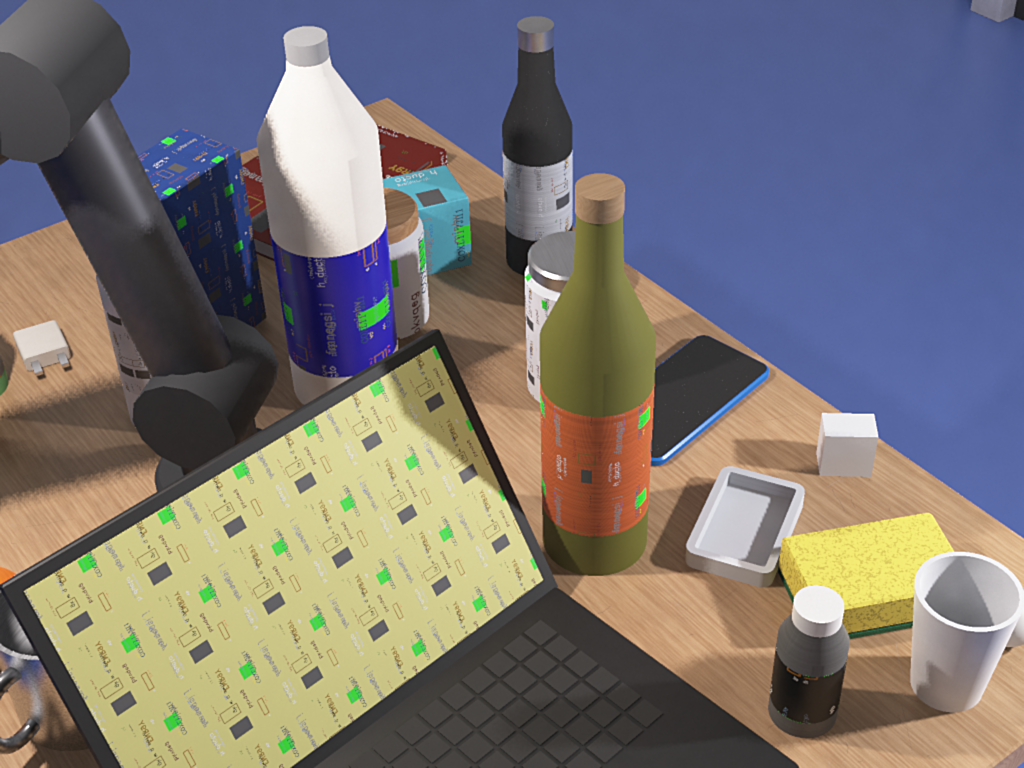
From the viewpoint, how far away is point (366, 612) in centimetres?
97.0

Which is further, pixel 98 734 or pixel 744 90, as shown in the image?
pixel 744 90

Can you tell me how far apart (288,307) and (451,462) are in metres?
0.233

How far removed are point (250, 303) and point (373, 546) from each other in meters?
0.386

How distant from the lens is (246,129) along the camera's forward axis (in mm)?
3364

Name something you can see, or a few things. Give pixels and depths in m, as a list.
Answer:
- tray [744,526]: 1.109 m

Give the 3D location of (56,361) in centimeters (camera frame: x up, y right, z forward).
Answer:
(1.9, -38.3, 127.8)

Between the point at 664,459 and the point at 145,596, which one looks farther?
the point at 664,459

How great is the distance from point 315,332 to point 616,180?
337 millimetres

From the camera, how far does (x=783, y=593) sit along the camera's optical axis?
1.062 meters

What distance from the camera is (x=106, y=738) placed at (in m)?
0.871

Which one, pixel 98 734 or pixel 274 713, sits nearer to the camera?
pixel 98 734

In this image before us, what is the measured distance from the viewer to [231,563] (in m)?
0.920

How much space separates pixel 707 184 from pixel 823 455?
2.068 meters

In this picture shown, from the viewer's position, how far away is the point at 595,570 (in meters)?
1.075

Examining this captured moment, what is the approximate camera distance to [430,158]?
4.867 feet

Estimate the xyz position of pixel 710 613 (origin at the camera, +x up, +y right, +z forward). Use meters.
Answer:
(-0.159, 0.137, 1.050)

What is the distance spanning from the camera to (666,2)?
3792 mm
